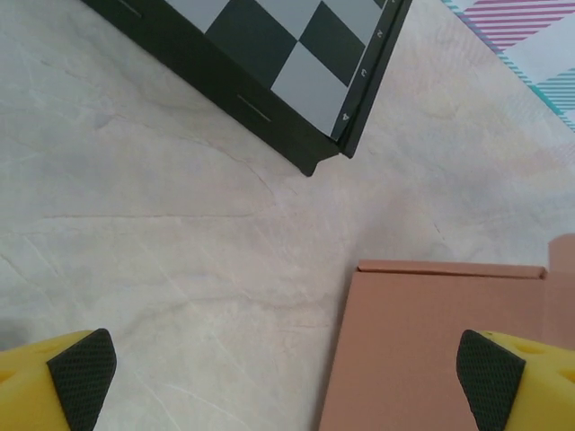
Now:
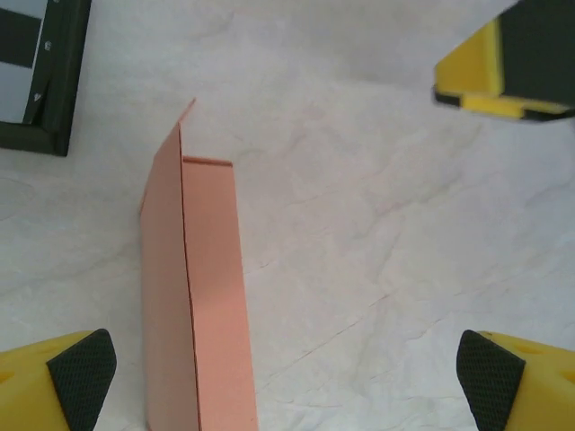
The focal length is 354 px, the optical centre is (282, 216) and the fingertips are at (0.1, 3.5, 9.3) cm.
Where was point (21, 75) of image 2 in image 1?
[338, 89]
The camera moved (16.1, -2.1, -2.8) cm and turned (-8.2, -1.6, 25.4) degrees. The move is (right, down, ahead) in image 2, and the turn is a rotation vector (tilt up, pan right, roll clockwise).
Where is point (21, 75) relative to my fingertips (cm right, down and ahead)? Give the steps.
In image 1: (338, 89)
Lens distortion: small
Corrected for the turn = (338, 89) rotated by (8.2, 1.6, -25.4) degrees = (276, 14)
Parallax in x = 276 − 21 = 255 px
Pixels from centre = 276 − 282 = -6 px
Depth = (focal length × move right − pixels from centre × move ahead) ÷ parallax = (354 × 16.1 − (-6) × (-2.8)) ÷ 255 = (5699.4 − 16.8) ÷ 255 = 5682.6 ÷ 255 = 22.3 cm
Right of the camera ≈ -16.7 cm
Down from the camera ≈ -9.0 cm
From the fingertips = (right, down, depth) − fingertips = (-16.7, -9.0, 22.3) − (0.1, 3.5, 9.3) = (-16.8, -12.5, 13.0) cm
Would the fingertips close on that exact spot? no
